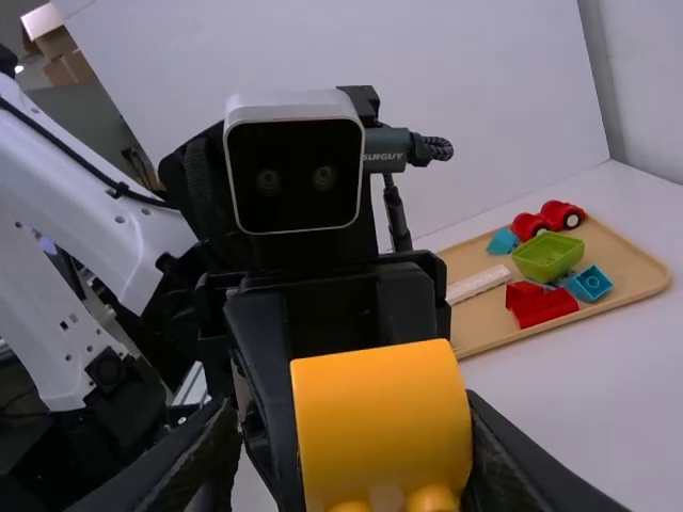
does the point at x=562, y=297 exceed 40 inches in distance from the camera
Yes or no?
no
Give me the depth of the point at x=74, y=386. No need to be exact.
approximately 14 inches
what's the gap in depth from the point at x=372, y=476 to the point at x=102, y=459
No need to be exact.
approximately 12 inches
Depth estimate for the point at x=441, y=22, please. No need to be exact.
approximately 27 inches
